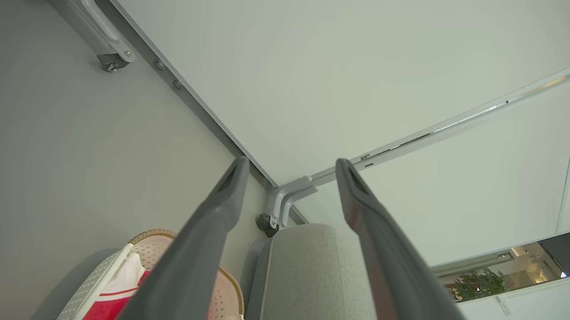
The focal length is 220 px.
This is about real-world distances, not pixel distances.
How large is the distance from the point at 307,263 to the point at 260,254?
7.83 inches

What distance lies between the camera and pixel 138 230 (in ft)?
1.628

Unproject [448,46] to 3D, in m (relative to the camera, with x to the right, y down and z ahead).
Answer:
(0.474, -0.314, 0.616)

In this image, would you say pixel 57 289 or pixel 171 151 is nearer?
pixel 57 289

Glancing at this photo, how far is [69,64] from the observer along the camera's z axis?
0.497 metres

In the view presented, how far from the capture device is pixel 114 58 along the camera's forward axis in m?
0.553

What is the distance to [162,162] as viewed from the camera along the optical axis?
2.041 ft

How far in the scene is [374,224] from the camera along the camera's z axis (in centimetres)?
7.2

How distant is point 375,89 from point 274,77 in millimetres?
329

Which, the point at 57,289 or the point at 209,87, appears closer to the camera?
the point at 57,289

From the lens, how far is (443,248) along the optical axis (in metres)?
1.188

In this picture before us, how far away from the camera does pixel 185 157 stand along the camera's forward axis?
2.292 ft

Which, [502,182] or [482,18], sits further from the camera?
[502,182]

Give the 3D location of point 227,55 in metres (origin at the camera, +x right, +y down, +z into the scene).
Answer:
(-0.179, -0.306, 0.671)

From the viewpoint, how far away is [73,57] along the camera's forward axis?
51.1 cm

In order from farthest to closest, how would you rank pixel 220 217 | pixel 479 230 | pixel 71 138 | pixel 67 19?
pixel 479 230, pixel 67 19, pixel 71 138, pixel 220 217

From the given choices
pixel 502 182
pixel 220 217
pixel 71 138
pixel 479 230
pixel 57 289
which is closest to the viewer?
pixel 220 217

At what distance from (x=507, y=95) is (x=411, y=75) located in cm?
34.1

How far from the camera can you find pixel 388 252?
0.063 metres

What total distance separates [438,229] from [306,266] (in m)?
0.888

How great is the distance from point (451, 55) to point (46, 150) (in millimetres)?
1029

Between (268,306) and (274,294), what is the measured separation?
0.031 metres

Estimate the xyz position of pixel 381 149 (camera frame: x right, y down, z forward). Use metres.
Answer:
(0.375, -0.018, 0.852)
